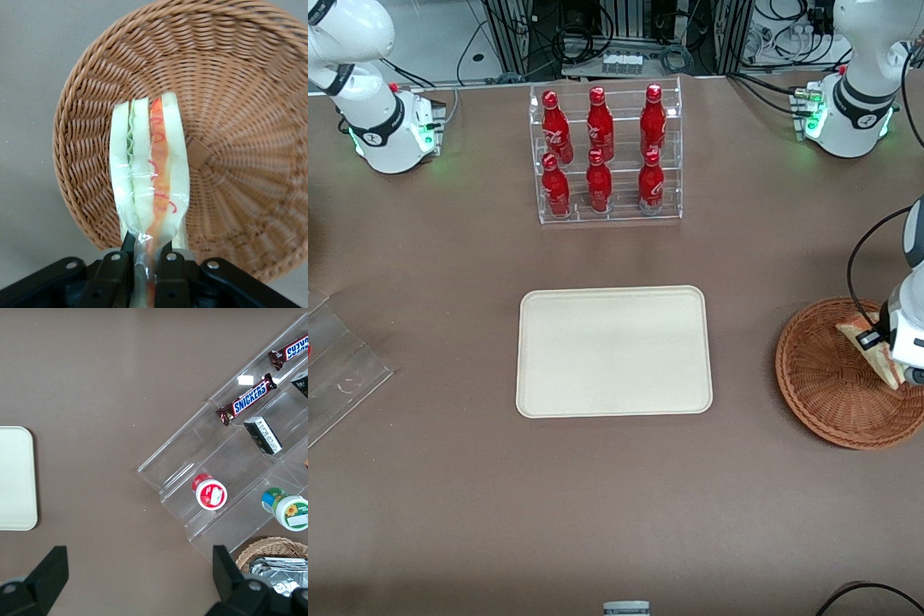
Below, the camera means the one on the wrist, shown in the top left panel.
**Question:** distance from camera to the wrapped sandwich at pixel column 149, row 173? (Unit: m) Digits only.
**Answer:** 0.145

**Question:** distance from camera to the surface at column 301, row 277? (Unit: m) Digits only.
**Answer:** 0.297

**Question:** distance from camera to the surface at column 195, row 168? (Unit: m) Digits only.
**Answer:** 0.275

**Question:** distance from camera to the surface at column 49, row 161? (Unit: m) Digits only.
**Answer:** 0.330

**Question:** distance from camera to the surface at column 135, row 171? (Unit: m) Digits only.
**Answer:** 0.147

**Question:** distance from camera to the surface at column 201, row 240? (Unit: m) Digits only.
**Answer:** 0.292

